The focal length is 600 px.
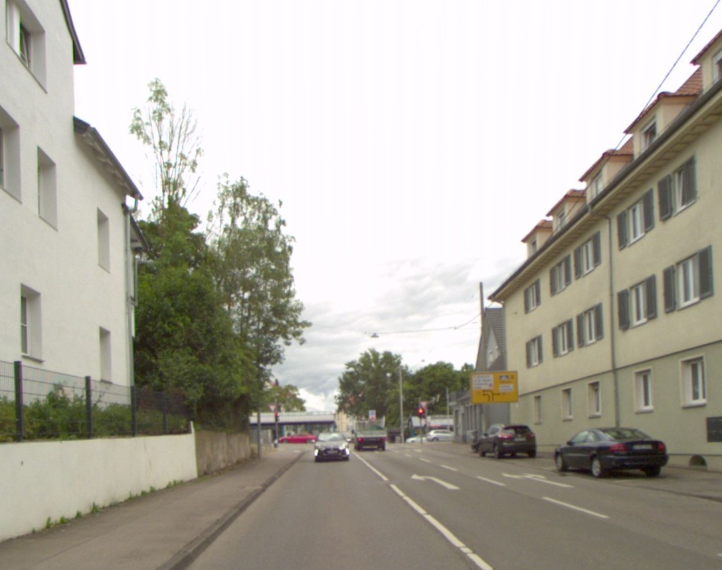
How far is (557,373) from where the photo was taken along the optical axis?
93.8ft

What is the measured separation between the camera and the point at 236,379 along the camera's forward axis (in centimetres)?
2100

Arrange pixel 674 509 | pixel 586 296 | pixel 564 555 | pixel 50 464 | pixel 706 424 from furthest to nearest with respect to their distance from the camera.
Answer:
pixel 586 296
pixel 706 424
pixel 674 509
pixel 50 464
pixel 564 555

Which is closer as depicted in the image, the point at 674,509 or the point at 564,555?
the point at 564,555

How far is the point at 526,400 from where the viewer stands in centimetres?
3309

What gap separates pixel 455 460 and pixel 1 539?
1071 inches

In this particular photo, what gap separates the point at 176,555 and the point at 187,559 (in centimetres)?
31

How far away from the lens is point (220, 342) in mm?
20088

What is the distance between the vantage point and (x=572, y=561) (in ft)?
23.8

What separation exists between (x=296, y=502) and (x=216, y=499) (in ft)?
5.97

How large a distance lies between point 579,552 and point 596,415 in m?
18.3

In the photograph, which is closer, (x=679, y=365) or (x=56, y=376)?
(x=56, y=376)

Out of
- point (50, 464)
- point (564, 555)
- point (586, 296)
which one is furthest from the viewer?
point (586, 296)

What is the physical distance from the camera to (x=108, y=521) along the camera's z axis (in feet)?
31.7

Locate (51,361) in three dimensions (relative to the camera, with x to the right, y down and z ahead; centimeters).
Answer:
(-629, 154, 1196)

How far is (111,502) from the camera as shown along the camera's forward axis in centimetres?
1085

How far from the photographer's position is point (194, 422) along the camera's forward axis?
19.3m

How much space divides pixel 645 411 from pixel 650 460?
576cm

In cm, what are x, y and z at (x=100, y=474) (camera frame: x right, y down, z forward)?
(-485, 344, 1050)

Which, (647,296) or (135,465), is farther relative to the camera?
(647,296)

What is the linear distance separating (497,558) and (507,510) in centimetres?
473

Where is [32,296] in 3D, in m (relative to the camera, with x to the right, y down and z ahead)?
(-6.27, 0.26, 11.55)

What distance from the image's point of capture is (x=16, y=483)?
7637 millimetres
